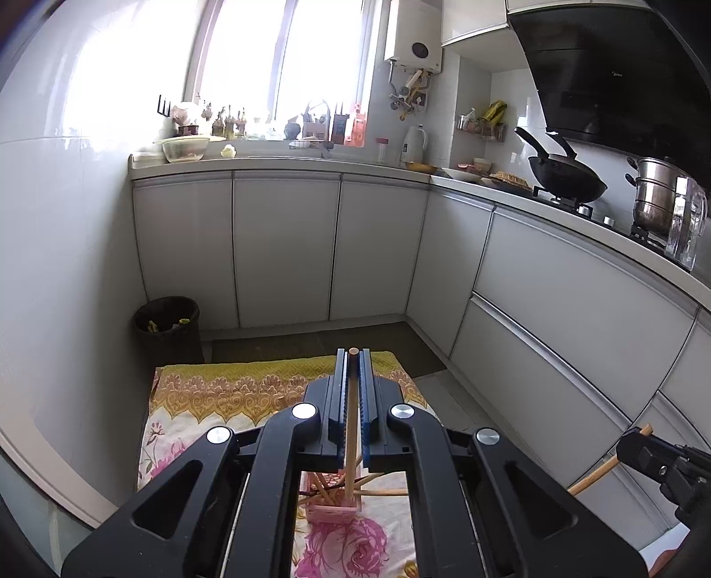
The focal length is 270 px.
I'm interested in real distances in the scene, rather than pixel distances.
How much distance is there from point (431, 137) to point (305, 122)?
2.411ft

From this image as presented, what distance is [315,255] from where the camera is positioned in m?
1.067

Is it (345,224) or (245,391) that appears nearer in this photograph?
(245,391)

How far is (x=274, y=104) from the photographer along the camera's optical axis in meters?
1.246

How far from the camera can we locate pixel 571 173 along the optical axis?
625 millimetres

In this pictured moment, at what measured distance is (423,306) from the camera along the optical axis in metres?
1.225

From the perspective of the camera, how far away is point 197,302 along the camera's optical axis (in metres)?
0.963

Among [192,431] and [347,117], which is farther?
[347,117]

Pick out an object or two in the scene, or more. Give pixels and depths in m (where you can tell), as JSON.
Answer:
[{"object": "black wok", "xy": [564, 178], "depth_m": 0.650}, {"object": "floral cloth", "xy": [213, 391], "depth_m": 0.497}, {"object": "pink lattice holder", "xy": [331, 509], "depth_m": 0.262}, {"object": "dark waste bin", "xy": [166, 329]}, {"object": "glass jug", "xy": [684, 226]}, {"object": "steel pot", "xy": [657, 200]}]

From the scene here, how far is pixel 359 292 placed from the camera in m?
1.227

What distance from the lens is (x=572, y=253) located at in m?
0.544

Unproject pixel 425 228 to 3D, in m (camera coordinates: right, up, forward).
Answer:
(0.308, 0.277, 1.160)

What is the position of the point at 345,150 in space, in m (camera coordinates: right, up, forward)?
(-0.061, 0.788, 1.391)

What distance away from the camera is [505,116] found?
1149 mm

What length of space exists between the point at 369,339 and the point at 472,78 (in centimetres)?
158.6

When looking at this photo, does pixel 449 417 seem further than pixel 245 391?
Yes

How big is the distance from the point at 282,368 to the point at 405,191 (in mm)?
841

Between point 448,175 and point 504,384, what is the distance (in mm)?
1013
